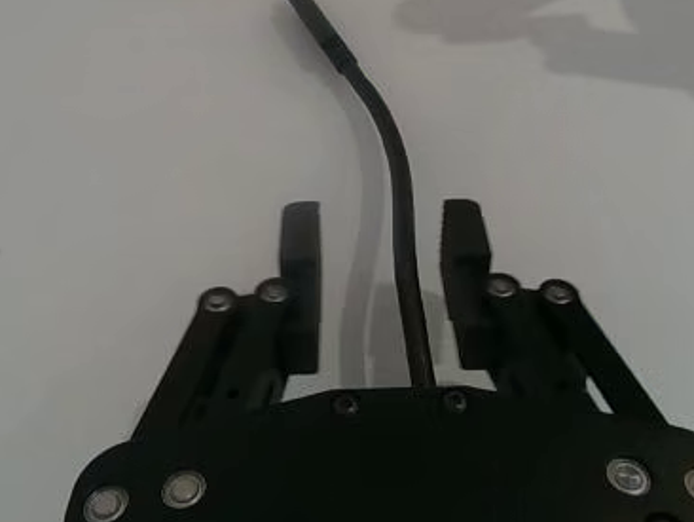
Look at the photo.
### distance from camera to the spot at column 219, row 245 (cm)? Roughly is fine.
20 centimeters

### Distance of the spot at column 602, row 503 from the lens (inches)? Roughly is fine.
4 inches

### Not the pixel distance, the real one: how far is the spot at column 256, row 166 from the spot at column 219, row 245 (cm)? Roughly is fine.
3 centimeters

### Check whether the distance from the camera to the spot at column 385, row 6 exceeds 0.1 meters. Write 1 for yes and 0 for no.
1

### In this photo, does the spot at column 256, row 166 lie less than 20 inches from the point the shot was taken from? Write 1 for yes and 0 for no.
1

